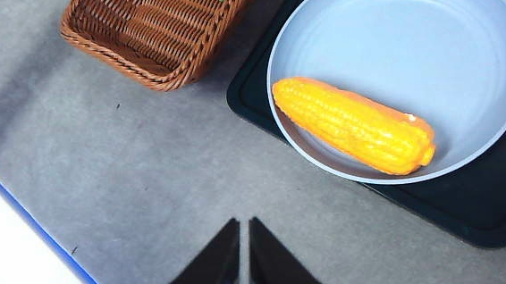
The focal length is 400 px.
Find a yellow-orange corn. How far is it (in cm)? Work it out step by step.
Pixel: (353, 123)
Endpoints: (273, 95), (432, 157)
Apparent span = √((432 - 273)² + (157 - 95)²) = 171 px
True span ≈ 13.3 cm
Depth = focal length × true span / apparent span = 400 × 13.3 / 171 = 31.1 cm
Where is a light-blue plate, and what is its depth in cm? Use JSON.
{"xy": [414, 37], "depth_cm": 35.1}
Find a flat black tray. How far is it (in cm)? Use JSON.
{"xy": [485, 205], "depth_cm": 28.9}
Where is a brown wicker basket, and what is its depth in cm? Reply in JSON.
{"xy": [164, 19], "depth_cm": 45.7}
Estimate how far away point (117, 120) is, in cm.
44.7
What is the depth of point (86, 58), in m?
0.50
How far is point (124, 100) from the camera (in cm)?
45.2
